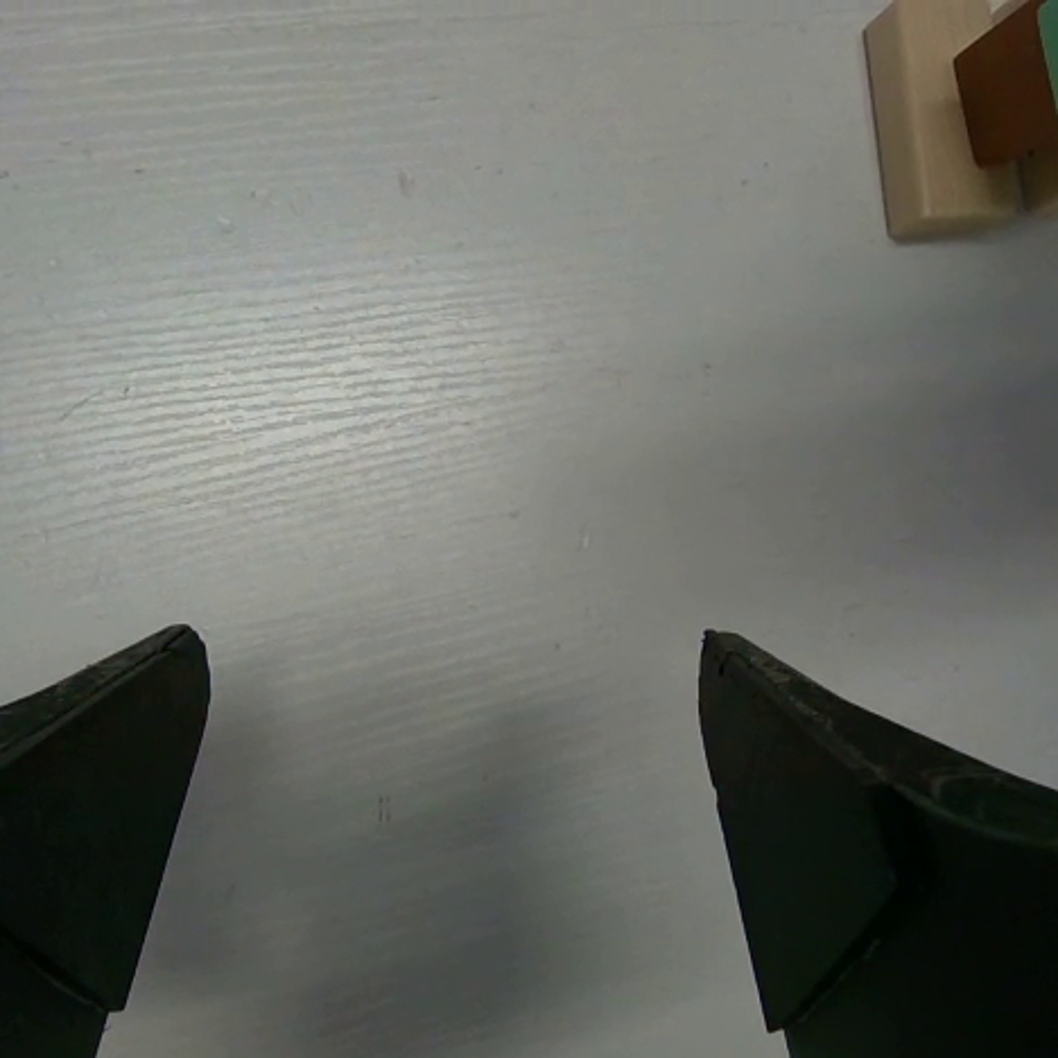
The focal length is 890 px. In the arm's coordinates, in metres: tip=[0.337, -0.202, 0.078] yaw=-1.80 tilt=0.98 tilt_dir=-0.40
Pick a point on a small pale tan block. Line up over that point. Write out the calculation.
Small pale tan block: pixel (941, 193)
Going straight down, the gripper lands at: (392, 638)
Offset right in the image ≈ 0.143 m
Offset up in the image ≈ 0.119 m
Image right, in the arm's axes = (cos(yaw), sin(yaw)) = (cos(-1.80), sin(-1.80)) = (-0.227, -0.974)
Image up, in the arm's axes = (-sin(yaw), cos(yaw)) = (0.974, -0.227)
Move = offset right × image right + offset up × image up = 0.143 × (-0.227, -0.974) + 0.119 × (0.974, -0.227) = (0.083, -0.166) m
New position = tip + move = (0.337, -0.202) + (0.083, -0.166) = (0.420, -0.368) m
Length of the move = √(0.083² + (-0.166)²) = 0.186 m
Lined up before the move (within 0.02 m)? 0.186 ≥ 0.02, so no
